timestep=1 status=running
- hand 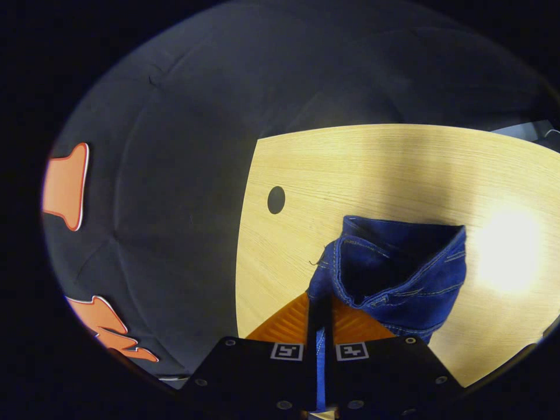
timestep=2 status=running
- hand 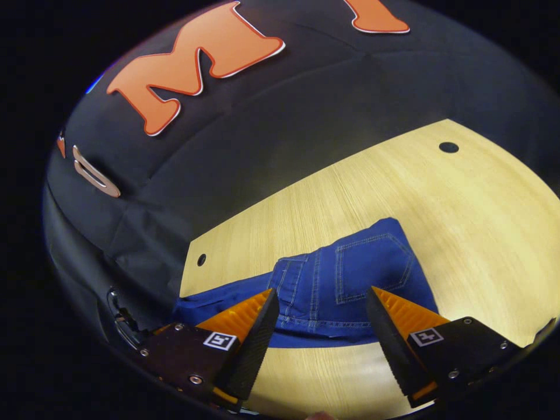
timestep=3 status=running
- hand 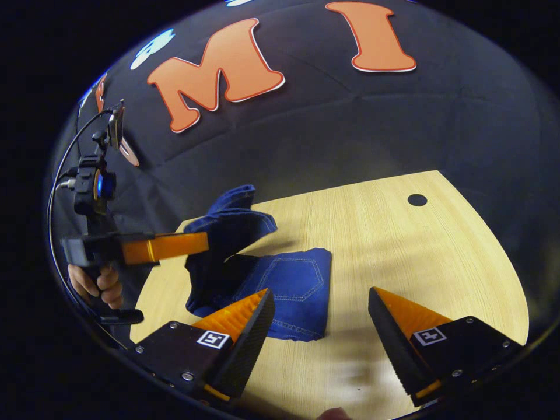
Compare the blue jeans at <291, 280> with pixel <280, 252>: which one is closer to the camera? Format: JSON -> {"estimate": "blue jeans at <291, 280>"}
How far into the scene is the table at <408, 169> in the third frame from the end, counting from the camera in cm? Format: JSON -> {"estimate_cm": 17.0}
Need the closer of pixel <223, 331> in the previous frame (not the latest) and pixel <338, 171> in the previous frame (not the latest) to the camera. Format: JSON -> {"estimate": "pixel <223, 331> in the previous frame (not the latest)"}
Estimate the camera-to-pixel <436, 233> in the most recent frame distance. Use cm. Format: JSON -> {"estimate_cm": 29.6}
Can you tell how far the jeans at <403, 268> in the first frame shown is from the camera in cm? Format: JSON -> {"estimate_cm": 14.0}
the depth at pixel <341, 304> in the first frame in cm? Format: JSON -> {"estimate_cm": 10.1}
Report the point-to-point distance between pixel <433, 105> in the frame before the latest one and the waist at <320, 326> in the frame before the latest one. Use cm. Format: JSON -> {"estimate_cm": 69.2}
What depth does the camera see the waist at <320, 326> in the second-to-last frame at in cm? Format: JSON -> {"estimate_cm": 23.5}
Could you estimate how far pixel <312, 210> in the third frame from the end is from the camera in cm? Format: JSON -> {"estimate_cm": 28.5}
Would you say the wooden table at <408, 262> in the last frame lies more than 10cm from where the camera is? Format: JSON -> {"estimate": true}
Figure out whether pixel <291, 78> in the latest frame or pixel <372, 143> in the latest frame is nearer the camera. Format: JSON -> {"estimate": "pixel <291, 78> in the latest frame"}
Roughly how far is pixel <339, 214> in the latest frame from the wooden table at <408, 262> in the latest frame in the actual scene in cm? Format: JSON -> {"estimate_cm": 24.4}
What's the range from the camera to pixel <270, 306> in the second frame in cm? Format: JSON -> {"estimate_cm": 12.2}
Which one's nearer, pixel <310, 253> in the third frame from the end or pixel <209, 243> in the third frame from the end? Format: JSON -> {"estimate": "pixel <310, 253> in the third frame from the end"}
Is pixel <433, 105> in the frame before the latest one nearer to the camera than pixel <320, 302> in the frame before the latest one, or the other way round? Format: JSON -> {"estimate": "pixel <320, 302> in the frame before the latest one"}
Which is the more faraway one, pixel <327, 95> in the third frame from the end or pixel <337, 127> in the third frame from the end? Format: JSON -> {"estimate": "pixel <327, 95> in the third frame from the end"}
